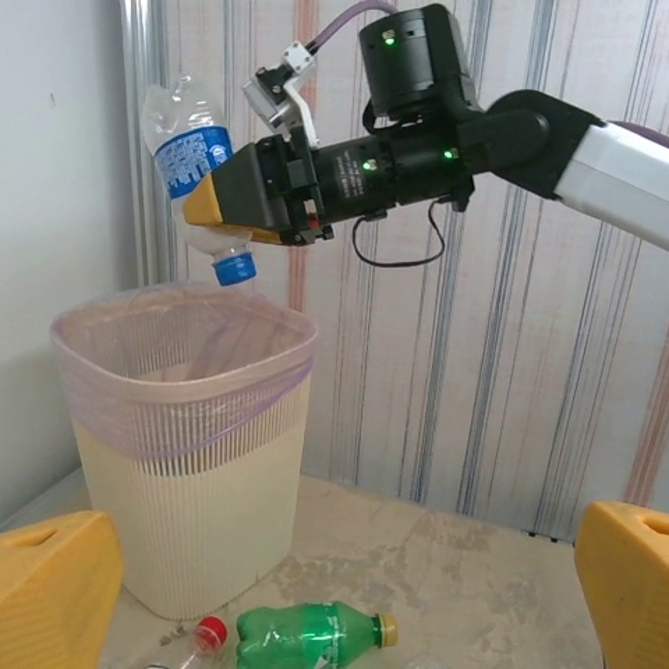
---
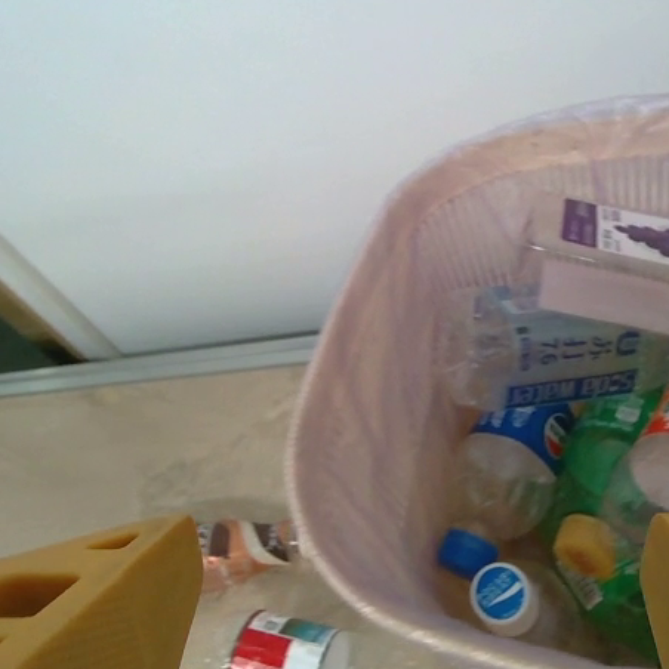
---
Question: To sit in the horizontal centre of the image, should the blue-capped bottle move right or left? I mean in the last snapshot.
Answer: left

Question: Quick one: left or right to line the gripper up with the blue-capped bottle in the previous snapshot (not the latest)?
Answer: left

